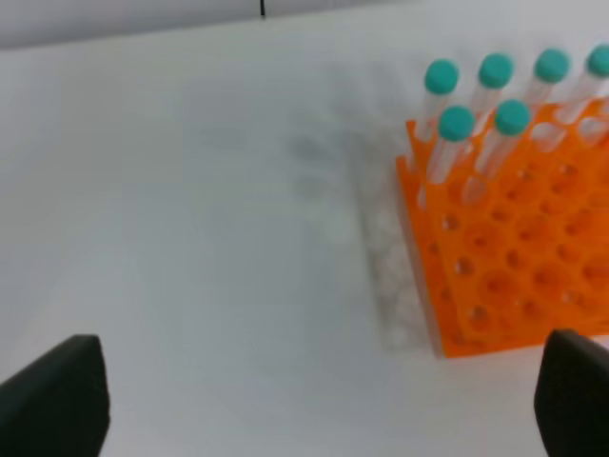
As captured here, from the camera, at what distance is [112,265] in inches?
16.28

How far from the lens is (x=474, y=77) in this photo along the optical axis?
517mm

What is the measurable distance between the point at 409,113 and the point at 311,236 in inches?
5.78

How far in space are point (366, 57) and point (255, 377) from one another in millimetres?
300

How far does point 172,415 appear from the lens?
14.27 inches

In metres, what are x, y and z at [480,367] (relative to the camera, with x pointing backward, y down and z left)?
(-0.379, 0.093, -0.114)

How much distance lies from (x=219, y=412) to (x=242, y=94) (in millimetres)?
259

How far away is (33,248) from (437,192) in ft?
0.949

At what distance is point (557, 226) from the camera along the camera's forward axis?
370 mm

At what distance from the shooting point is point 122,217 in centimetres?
43.2

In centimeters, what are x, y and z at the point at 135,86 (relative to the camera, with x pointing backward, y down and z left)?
(-49.7, -11.8, 14.3)

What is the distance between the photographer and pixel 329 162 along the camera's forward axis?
451 mm

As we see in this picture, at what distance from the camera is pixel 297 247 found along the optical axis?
41.5cm

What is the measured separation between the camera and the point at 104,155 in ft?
1.512

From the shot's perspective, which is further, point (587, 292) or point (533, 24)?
point (533, 24)

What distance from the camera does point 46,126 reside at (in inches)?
18.86

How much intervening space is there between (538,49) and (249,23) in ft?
0.861

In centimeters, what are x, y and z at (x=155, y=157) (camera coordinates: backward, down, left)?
(-45.8, -5.3, 11.7)

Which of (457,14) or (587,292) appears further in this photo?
(457,14)

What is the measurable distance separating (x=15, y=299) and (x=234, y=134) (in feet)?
0.656

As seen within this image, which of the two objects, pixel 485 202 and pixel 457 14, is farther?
pixel 457 14
